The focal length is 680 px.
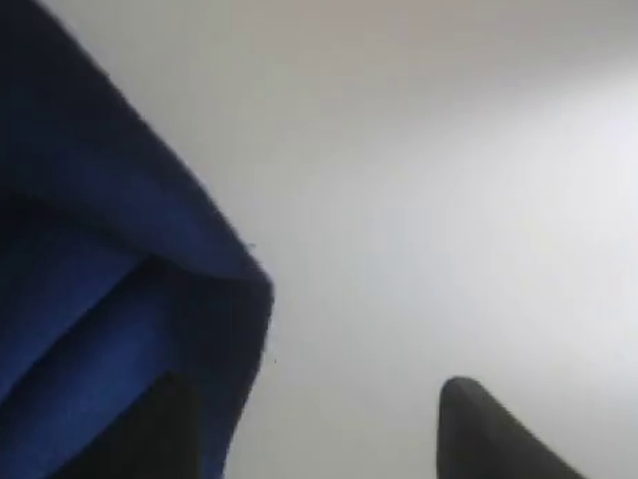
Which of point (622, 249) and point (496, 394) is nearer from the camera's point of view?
point (496, 394)

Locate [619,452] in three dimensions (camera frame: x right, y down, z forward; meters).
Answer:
(0.156, 0.110, 0.355)

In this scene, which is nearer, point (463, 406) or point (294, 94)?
point (463, 406)

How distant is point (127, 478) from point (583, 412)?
12.06 inches

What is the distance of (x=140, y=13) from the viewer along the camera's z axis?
21.1cm

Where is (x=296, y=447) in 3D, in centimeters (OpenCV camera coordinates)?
(-0.8, 7.2, 23.3)

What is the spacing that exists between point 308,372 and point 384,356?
1.46 inches

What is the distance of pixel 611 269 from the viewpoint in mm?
368

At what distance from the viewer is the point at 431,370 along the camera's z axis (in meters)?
0.278

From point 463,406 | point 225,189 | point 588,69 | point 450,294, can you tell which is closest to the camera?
point 463,406

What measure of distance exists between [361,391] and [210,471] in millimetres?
67

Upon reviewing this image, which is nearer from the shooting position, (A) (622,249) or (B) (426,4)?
(B) (426,4)

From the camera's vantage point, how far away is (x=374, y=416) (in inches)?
10.11

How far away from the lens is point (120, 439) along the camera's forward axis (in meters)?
0.090

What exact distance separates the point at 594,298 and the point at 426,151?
13.8cm

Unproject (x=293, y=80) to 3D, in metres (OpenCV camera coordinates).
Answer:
(-0.009, -0.057, 0.247)

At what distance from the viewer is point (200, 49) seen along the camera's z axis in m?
0.224

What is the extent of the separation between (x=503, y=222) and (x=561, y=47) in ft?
0.361

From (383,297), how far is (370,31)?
0.347ft

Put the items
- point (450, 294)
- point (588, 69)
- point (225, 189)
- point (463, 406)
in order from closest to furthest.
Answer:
point (463, 406) → point (225, 189) → point (450, 294) → point (588, 69)

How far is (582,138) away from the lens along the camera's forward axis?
14.32 inches

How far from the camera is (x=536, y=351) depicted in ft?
1.054

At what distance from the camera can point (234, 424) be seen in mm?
215
